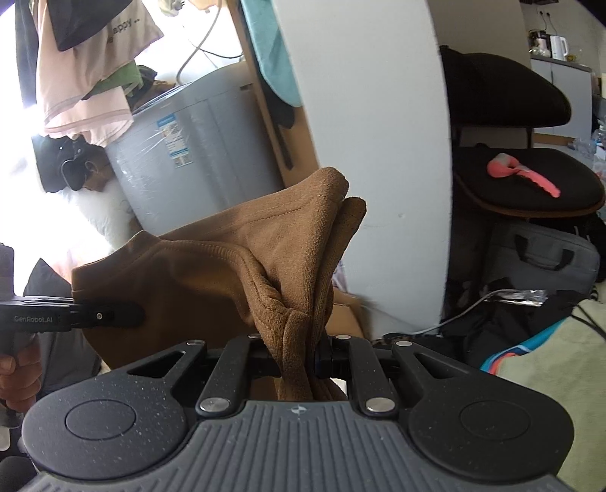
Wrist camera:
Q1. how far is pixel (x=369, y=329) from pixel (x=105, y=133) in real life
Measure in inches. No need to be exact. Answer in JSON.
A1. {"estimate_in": 39}

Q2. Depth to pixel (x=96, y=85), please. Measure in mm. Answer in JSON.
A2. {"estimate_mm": 457}

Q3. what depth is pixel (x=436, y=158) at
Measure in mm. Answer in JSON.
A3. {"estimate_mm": 421}

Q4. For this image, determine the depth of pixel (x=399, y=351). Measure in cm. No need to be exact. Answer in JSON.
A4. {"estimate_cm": 8}

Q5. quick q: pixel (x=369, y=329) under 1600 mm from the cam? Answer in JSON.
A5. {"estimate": true}

